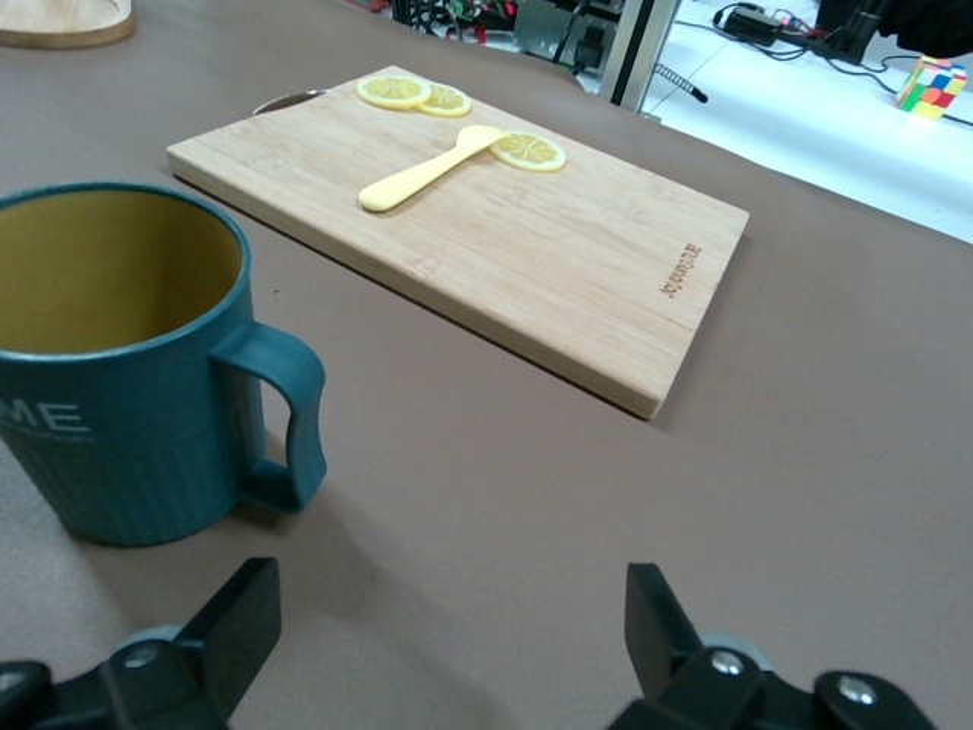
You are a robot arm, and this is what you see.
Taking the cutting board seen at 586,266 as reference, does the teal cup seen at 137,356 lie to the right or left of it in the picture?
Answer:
left
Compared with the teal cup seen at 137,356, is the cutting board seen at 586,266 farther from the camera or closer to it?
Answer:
farther
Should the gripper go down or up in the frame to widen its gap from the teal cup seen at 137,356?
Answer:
down
